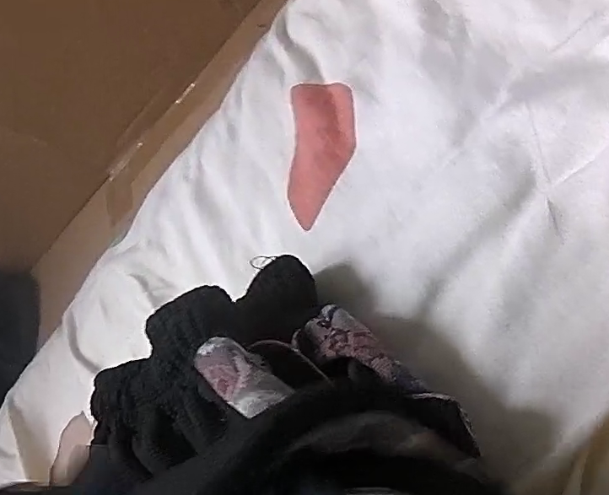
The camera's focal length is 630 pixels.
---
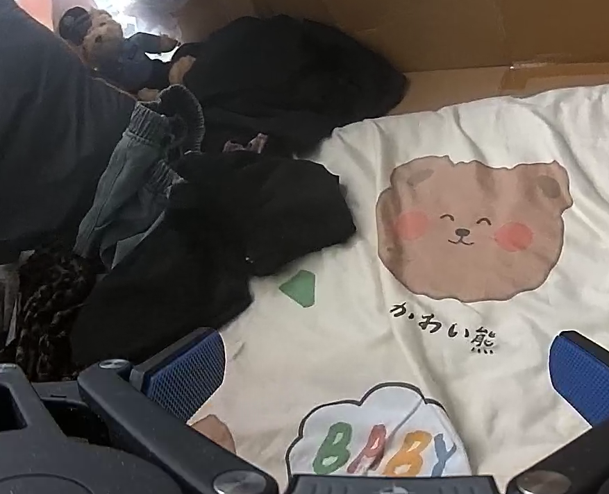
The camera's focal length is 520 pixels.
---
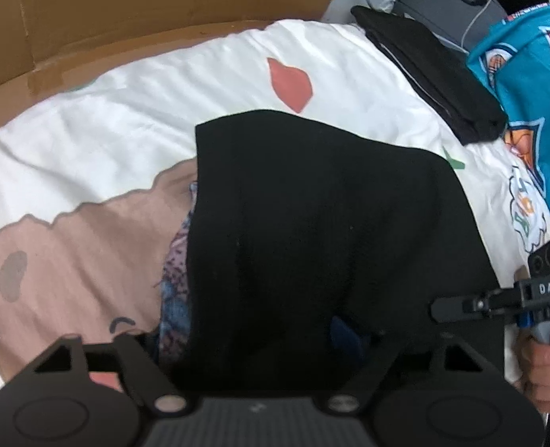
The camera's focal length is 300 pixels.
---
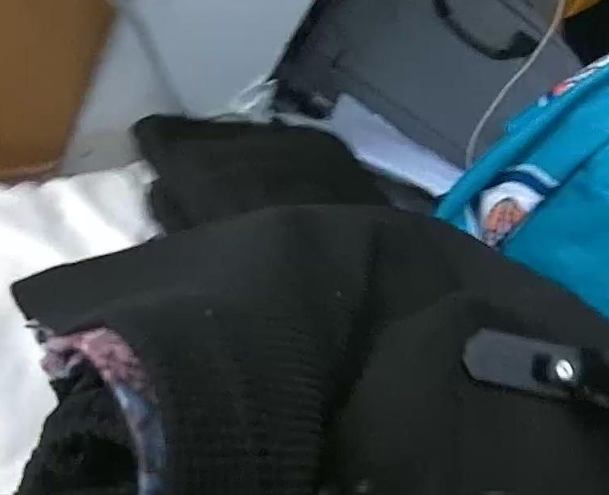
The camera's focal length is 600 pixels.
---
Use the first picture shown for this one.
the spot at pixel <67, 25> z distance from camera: 419mm
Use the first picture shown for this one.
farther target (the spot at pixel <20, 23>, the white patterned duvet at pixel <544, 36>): The spot at pixel <20, 23>
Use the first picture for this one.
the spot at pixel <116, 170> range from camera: 553mm
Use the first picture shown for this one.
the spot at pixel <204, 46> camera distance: 459mm
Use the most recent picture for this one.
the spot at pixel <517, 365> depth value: 186mm
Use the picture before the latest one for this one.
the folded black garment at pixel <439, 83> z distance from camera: 354mm
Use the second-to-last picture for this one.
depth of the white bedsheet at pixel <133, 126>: 192mm
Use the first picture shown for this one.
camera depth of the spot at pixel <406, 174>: 272mm
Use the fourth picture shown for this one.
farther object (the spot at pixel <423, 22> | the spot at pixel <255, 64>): The spot at pixel <423, 22>
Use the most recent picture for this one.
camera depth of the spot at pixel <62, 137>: 407mm
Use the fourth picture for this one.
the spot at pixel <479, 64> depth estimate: 829mm
